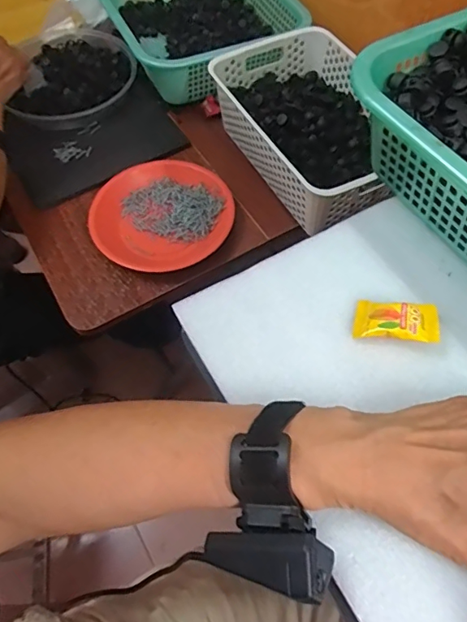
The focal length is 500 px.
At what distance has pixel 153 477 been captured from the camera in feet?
0.989

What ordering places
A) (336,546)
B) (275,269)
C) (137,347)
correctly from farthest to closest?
(137,347) → (275,269) → (336,546)

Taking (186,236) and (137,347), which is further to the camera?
(137,347)

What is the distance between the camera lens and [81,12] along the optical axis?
1.011 m

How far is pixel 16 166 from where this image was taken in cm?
74.1

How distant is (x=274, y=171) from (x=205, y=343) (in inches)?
15.12

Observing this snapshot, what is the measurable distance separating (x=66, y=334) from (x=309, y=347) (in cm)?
59.0

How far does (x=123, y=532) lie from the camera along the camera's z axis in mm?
1080

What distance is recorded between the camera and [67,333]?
86.0 cm

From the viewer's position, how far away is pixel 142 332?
93.9 cm

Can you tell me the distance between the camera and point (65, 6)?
3.440 feet

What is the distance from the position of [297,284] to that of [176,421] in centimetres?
15.0

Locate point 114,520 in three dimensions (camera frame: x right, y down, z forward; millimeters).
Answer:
(-72, 127, 315)

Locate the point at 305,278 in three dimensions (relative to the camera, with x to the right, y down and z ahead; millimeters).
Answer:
(59, -27, 402)

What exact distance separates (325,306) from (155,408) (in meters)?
0.152

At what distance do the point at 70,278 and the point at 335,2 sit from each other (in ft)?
2.682

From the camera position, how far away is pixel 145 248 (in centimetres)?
70.3

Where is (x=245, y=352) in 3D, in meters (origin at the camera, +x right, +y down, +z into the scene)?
(0.010, 0.030, 0.379)

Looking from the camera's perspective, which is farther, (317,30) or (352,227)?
(317,30)

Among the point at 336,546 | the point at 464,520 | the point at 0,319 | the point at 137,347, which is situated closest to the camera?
the point at 464,520

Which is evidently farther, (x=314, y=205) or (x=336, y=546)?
(x=314, y=205)

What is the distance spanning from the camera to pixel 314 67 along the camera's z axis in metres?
0.821
